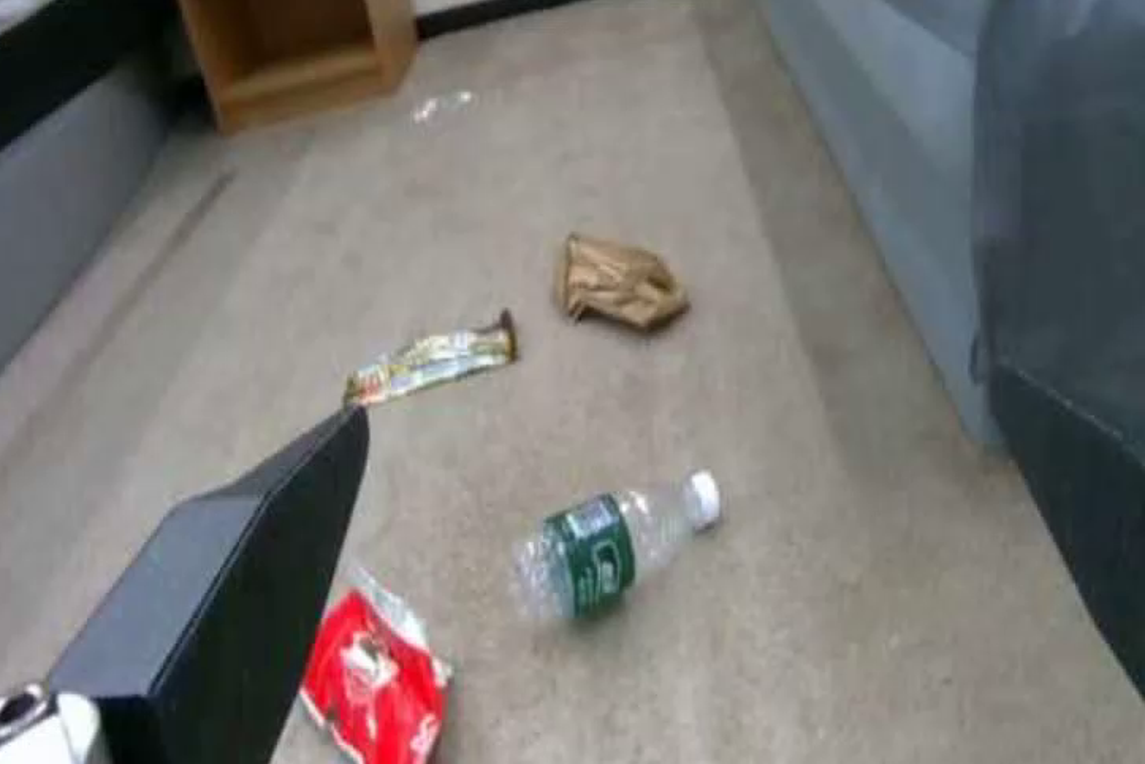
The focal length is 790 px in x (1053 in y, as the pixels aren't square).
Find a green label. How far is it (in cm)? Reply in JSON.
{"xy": [589, 530], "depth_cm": 59.0}
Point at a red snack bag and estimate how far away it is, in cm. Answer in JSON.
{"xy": [374, 680], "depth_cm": 55.9}
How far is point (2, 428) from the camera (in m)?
1.00
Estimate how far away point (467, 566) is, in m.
0.68
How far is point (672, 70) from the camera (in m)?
1.48
